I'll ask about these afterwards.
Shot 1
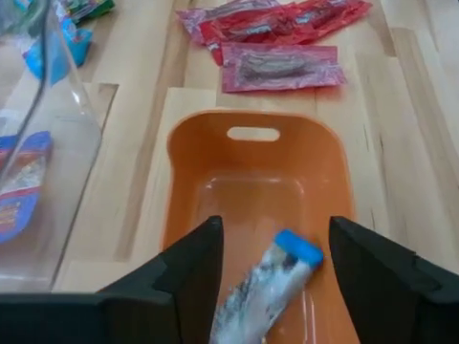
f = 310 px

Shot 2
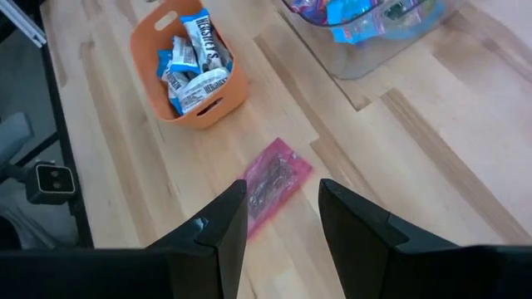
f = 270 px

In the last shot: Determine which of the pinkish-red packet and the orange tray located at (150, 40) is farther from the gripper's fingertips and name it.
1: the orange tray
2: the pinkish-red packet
1
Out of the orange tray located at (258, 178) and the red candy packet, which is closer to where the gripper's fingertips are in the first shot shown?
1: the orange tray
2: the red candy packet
1
